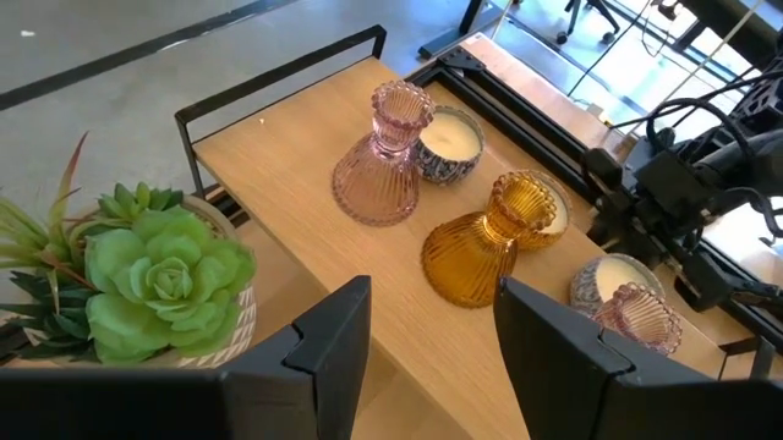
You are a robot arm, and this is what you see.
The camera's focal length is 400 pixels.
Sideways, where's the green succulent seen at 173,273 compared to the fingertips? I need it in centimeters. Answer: 14.6cm left.
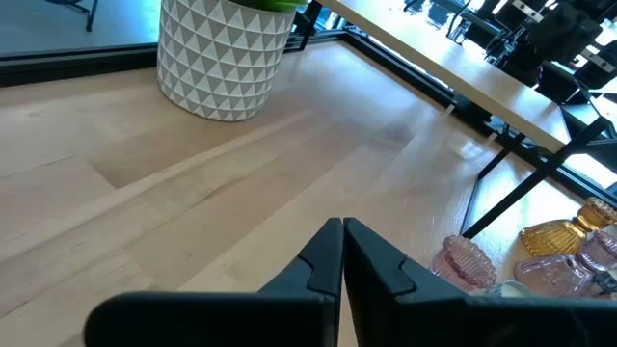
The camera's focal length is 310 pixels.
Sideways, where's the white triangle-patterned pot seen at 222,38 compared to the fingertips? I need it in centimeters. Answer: 9.2cm left.
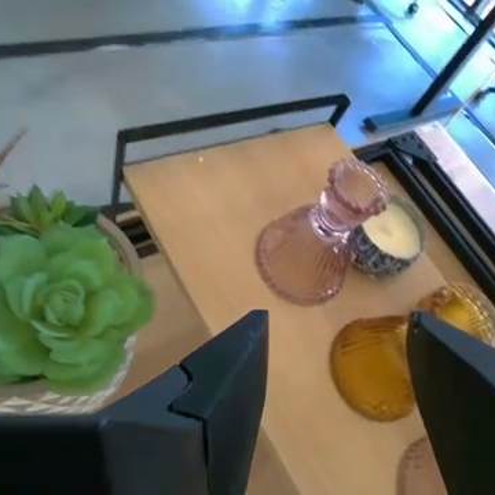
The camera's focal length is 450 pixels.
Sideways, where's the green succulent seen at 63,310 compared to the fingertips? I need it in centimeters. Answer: 13.8cm left.
